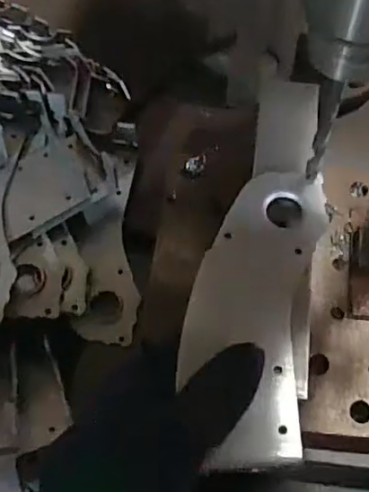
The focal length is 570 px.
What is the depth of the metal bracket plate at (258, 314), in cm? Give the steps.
Edges: (266, 172), (233, 469)
Physical size ≈ 16.4 cm
Size in pixels = √((266 − 233)² + (469 − 172)²) = 299 px
Distance from the camera = focal length × physical size / size in pixels = 570 × 16.4 / 299 = 31.3 cm
